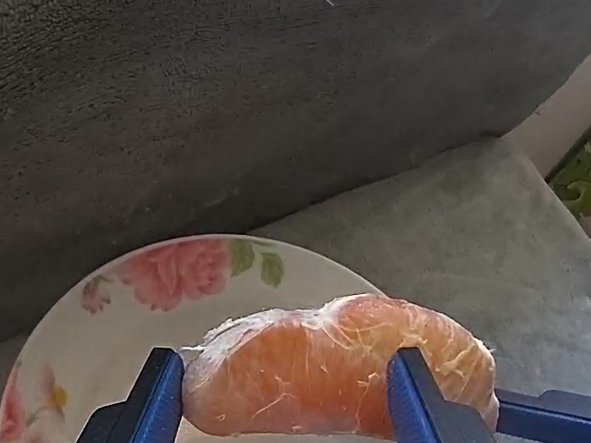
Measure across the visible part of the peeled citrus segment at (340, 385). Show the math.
True size ≈ 3.4 cm
Edges: (340, 434), (342, 297)
Size in the image = √((342 - 340)² + (434 - 297)²) = 137 px
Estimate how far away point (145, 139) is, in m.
0.157
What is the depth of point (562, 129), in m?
0.603
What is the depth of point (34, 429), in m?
0.153
